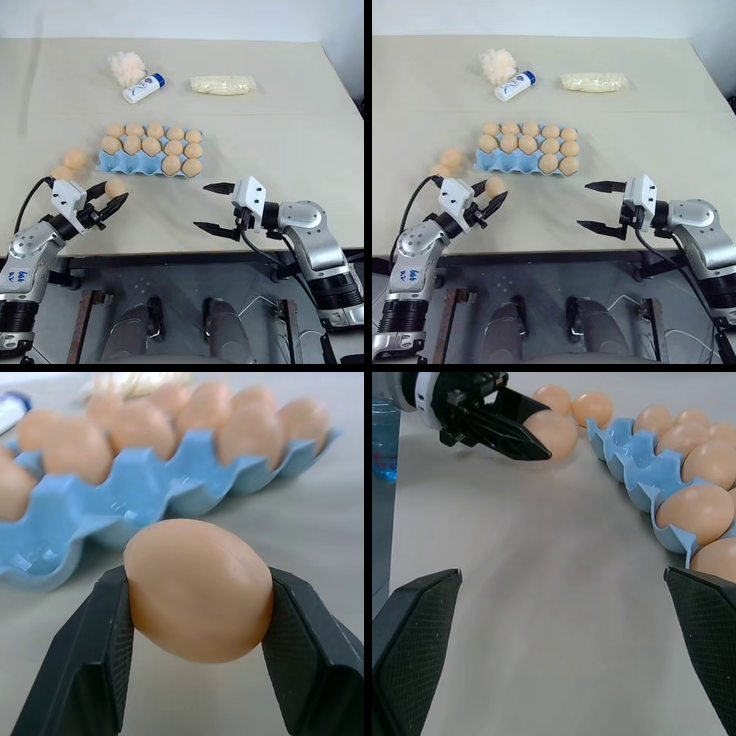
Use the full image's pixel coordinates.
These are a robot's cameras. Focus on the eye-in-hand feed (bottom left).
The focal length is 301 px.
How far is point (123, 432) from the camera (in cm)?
19.1
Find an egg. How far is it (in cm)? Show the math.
Location: (197, 589)
Opposite edges: (130, 591), (272, 591)
Span in pixels = 272 - 130 = 142 px
Actual span ≈ 3.9 cm
Distance from the camera = focal length × actual span / span in pixels = 301 × 3.9 / 142 = 8.3 cm
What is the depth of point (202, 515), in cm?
19.8
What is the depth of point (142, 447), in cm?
18.8
